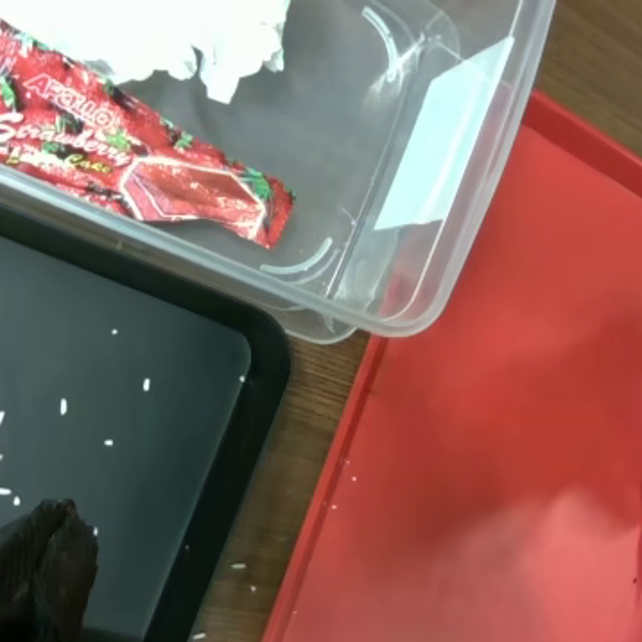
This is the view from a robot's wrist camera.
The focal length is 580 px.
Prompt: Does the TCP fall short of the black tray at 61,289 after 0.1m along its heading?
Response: Yes

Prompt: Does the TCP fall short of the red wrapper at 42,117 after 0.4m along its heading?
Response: No

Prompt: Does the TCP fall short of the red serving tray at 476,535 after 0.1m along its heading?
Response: Yes

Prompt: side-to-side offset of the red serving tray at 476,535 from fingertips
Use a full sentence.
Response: In the left-right direction, the red serving tray at 476,535 is displaced from the claw by 0.059m right.

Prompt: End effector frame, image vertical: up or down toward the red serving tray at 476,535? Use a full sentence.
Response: As shown by the wrist cam, the gripper reaches the red serving tray at 476,535 in aim by moving down.

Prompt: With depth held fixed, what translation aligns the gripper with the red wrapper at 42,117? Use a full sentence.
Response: Centering the claw on the red wrapper at 42,117 means moving it 0.134m left and 0.045m up.

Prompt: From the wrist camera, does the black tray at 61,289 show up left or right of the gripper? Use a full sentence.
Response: To center on the black tray at 61,289, the arm must translate left.

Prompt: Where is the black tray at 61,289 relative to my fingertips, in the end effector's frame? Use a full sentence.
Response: In the end effector's own frame, reaching the black tray at 61,289 takes a move of 0.132m left, 0.023m down and 0.157m forward.

